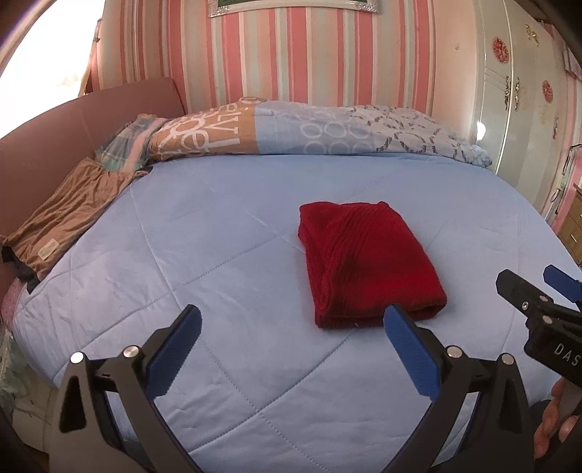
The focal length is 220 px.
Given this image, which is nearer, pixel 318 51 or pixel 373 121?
pixel 373 121

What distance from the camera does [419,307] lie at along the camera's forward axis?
27.2 cm

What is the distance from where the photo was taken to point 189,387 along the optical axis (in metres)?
0.23

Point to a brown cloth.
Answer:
(61, 218)

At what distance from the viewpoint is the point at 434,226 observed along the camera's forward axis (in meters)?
0.49

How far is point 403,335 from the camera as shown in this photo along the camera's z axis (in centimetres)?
8.8

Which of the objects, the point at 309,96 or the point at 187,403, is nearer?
the point at 187,403

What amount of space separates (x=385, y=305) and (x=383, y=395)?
4.89 inches

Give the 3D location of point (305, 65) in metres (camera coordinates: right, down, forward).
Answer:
(0.108, -1.357, 1.367)

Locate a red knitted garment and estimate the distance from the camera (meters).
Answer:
(367,262), 0.331 meters

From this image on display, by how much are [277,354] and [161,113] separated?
5.919ft

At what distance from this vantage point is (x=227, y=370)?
0.838 ft

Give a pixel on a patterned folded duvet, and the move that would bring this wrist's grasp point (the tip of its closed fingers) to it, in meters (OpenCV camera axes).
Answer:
(320, 131), offset (0.121, -0.480, 0.719)

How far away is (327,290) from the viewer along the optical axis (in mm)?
271

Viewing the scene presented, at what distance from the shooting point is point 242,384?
0.794 ft

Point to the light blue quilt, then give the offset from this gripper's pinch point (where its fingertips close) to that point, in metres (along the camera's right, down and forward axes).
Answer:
[204,276], offset (-0.157, 0.032, 0.250)

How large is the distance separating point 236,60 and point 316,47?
0.64m

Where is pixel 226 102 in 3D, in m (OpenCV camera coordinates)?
(-0.544, -1.151, 1.585)

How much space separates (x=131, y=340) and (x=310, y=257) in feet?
1.07

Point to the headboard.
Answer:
(73,131)

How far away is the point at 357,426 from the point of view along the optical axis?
193 mm
